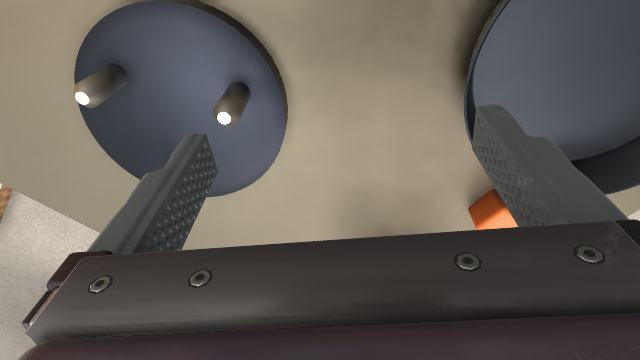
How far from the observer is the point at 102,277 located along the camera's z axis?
3.05 inches

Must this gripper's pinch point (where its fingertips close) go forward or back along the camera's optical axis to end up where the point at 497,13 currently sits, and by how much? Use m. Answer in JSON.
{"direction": "forward", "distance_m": 0.050}

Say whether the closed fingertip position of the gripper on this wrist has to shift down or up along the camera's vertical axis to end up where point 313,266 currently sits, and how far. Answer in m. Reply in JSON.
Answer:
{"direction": "down", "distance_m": 0.033}

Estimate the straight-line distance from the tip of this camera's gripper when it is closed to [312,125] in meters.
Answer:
0.135

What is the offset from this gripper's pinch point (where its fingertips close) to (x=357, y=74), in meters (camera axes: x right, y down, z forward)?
(0.019, -0.058, 0.109)

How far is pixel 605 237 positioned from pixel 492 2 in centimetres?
21.9

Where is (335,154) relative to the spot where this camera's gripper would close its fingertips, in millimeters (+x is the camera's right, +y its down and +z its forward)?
(5, -4, 146)

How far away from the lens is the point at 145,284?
0.245 ft

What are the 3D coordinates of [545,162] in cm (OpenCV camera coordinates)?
(6.7, -0.5, 11.3)

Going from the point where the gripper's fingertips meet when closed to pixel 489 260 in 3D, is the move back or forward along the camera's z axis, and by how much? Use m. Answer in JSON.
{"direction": "back", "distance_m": 0.094}

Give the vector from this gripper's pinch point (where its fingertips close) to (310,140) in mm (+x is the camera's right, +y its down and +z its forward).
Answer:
(-16, -15, 140)

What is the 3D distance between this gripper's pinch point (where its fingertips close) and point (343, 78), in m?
0.124

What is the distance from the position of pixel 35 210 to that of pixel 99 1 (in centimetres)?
149.4

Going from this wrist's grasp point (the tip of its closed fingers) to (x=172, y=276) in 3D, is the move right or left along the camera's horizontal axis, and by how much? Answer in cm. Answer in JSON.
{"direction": "left", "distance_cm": 3.7}

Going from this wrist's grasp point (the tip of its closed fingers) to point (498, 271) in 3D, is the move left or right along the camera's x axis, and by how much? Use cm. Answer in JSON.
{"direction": "right", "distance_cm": 2.3}

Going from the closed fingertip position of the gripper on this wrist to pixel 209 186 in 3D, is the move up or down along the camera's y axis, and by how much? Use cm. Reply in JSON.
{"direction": "down", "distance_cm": 1.9}

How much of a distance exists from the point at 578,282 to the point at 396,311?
0.099ft

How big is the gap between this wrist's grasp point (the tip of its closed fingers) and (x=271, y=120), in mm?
120

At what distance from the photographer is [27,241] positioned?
1.507 m

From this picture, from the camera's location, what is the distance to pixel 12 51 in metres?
0.272
